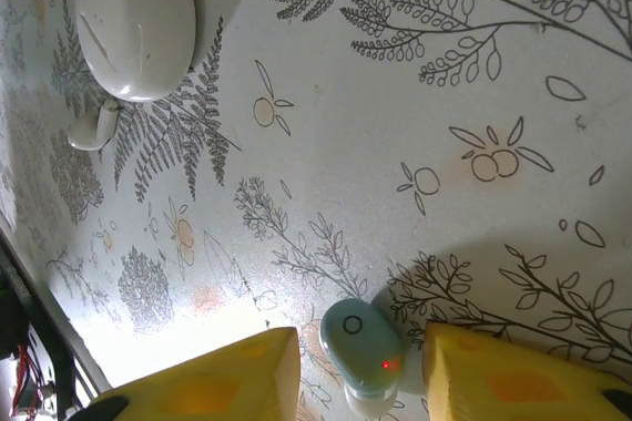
Between the closed white case at [135, 10] and the image centre, which has the larger pixel x-coordinate, the centre or the object? The centre
Which of the loose earbud at [363, 342] or the white earbud at [91, 126] would a wiper moving downward from the image's top border reach sooner? The white earbud
Which way should the wrist shift in the image, right or left, to go from hovering above the white earbud at [91, 126] to hovering above the loose earbud at [363, 342]? Right
Gripper's leading side when heading for the white earbud at [91, 126], camera view: right or left? Left
In a depth visualization where nearer surfaces are drawn brighter, which would appear darker, the loose earbud at [363, 342] or the white earbud at [91, 126]? The white earbud
